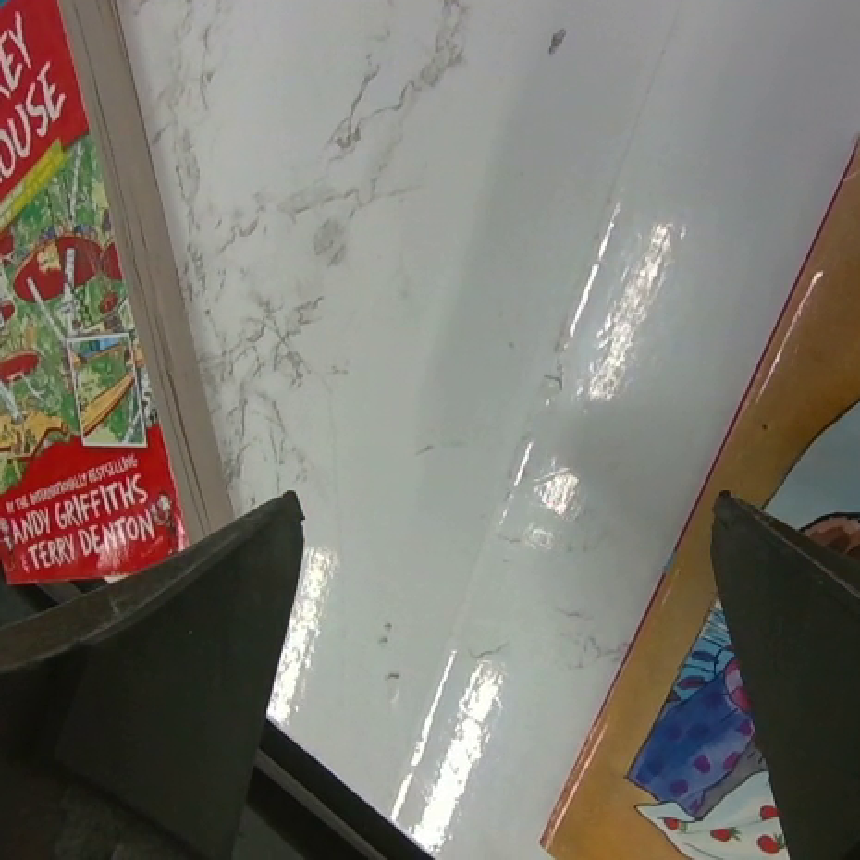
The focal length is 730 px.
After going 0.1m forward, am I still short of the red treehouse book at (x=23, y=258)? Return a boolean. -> True
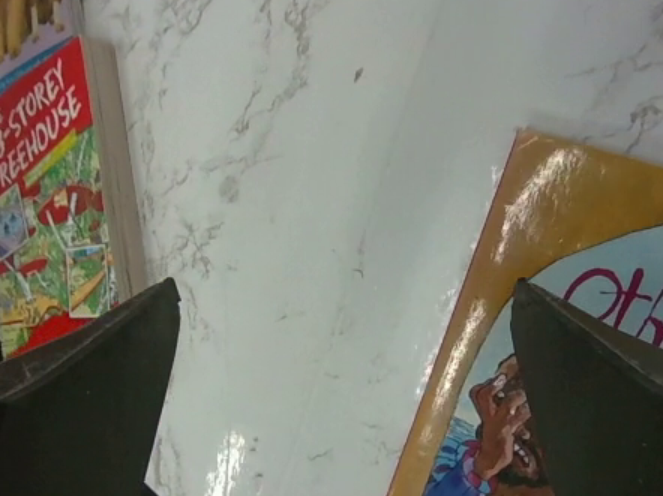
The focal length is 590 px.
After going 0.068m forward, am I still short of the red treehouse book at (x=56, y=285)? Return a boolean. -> True
